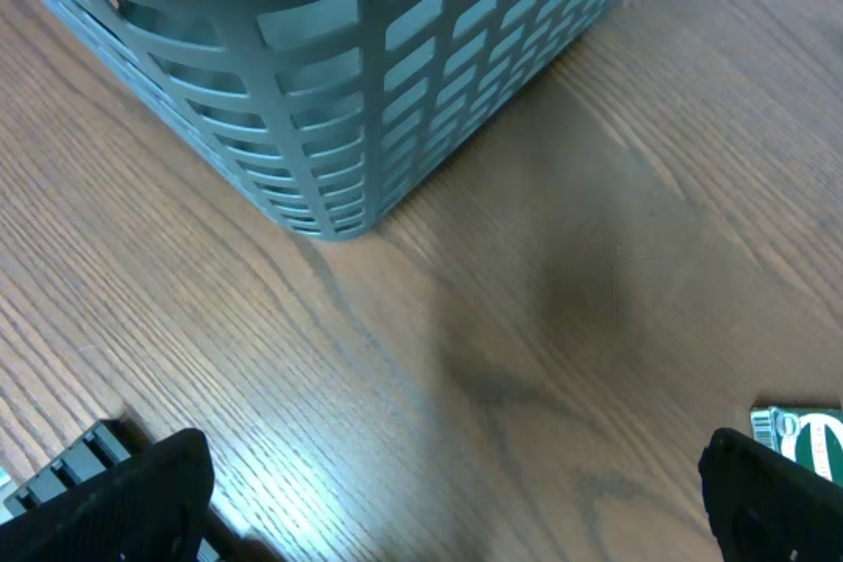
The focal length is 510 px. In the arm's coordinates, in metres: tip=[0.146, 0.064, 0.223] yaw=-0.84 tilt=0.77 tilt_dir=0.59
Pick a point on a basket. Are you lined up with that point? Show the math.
Basket: pixel (322, 94)
Where the gripper would land if it went straight down: (401, 447)
Gap right in the picture ≈ -0.037 m
Gap up in the picture ≈ 0.108 m
Picture right, in the arm's axes = (cos(yaw), sin(yaw)) = (cos(-0.84), sin(-0.84)) = (0.667, -0.745)
Picture up, in the arm's axes = (-sin(yaw), cos(yaw)) = (0.745, 0.667)
Move = gap right × picture right + gap up × picture up = -0.037 × (0.667, -0.745) + 0.108 × (0.745, 0.667) = (0.056, 0.100) m
Target = tip + move = (0.146, 0.064) + (0.056, 0.100) = (0.202, 0.164) m
Length of the move = √(0.056² + 0.100²) = 0.115 m
Lined up (within 0.02 m)? 0.115 ≥ 0.02, so no
